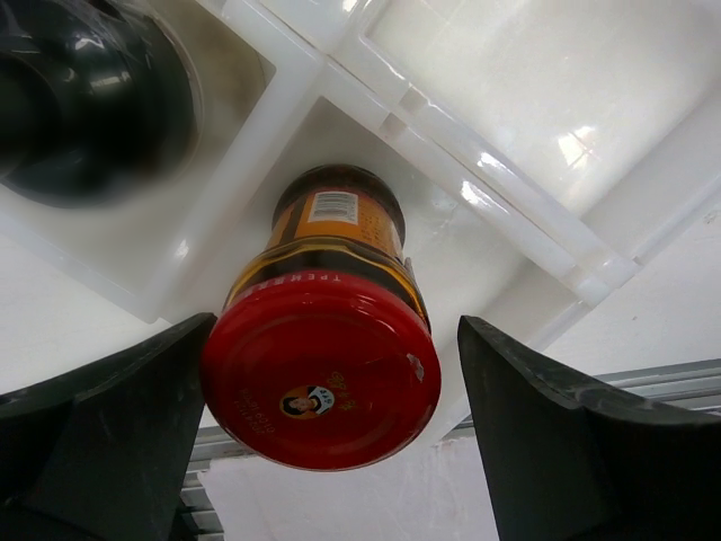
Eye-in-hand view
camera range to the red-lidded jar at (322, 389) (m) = 0.115
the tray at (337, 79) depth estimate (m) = 0.137
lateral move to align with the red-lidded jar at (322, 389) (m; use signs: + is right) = -0.002
